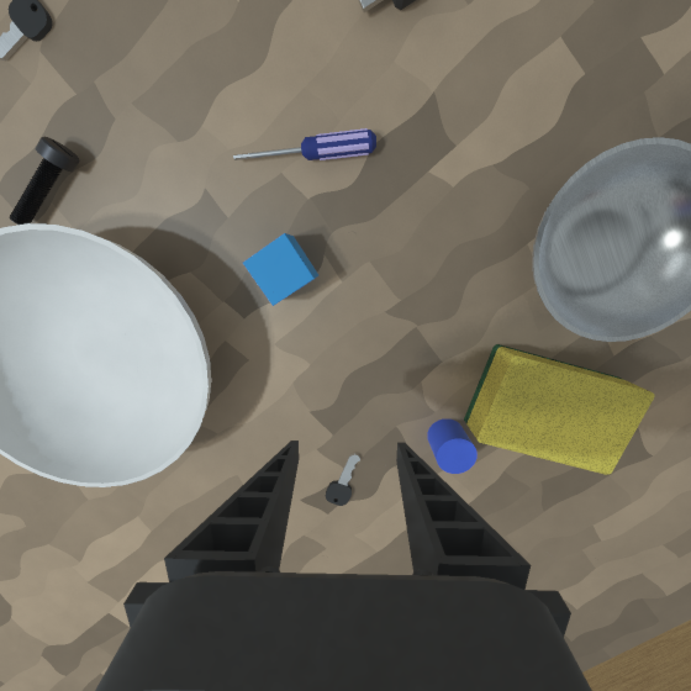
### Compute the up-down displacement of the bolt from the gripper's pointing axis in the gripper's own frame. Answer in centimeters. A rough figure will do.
up 13 cm

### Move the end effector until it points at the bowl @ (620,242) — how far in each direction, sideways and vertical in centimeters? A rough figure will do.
right 17 cm, up 9 cm

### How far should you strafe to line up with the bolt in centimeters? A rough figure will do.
left 19 cm

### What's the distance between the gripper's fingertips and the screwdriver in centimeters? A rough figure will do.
17 cm

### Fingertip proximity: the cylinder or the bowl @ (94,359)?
the cylinder

